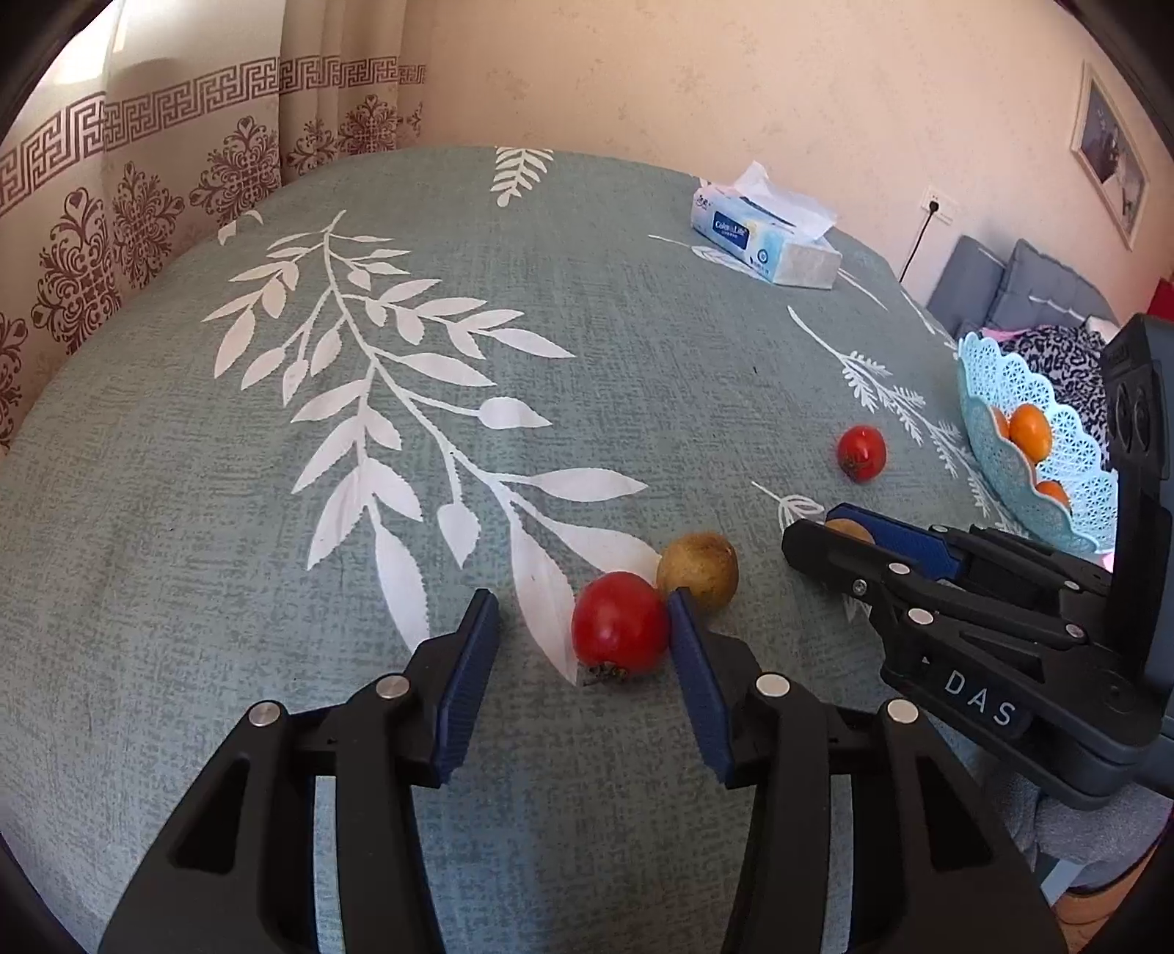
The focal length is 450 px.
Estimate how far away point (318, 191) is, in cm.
32.3
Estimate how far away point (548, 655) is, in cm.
12.1
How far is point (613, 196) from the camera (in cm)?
38.7
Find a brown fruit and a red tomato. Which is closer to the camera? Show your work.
Brown fruit: at (698, 561), depth ~ 12.7 cm
Red tomato: at (621, 617), depth ~ 10.7 cm
Compare the depths: 10.7 < 12.7
Answer: red tomato
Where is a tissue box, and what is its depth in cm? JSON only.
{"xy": [735, 223], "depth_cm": 33.2}
